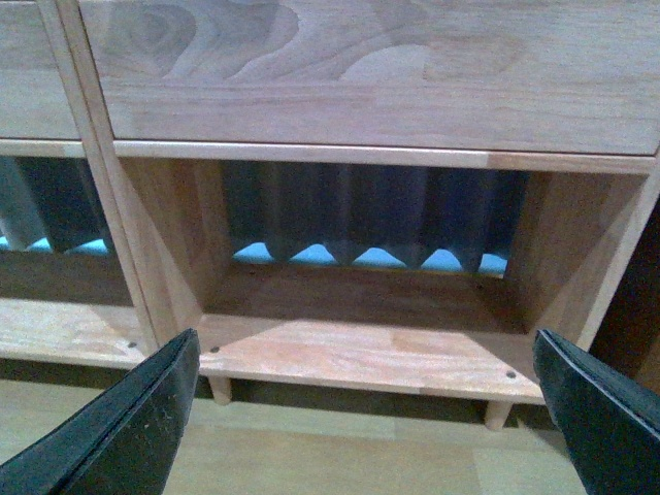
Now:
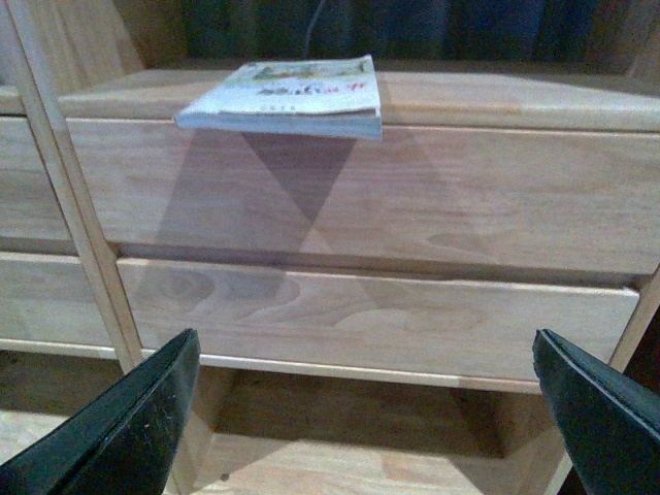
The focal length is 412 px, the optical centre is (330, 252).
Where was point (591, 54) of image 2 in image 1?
hidden
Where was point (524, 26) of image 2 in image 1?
hidden
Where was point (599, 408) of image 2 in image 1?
on the gripper
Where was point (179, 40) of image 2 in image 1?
hidden
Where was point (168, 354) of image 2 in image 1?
on the gripper
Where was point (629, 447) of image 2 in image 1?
on the gripper
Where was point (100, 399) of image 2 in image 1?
on the gripper
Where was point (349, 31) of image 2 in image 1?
hidden
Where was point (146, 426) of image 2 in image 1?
on the gripper
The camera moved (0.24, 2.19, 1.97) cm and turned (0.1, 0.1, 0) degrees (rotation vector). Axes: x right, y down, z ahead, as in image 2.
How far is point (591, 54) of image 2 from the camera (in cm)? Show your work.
Match in image 1: hidden, so can't triangulate
Depth ≈ 51.9 cm
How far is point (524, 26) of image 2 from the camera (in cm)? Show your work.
Match in image 1: hidden, so can't triangulate
Depth ≈ 62.0 cm
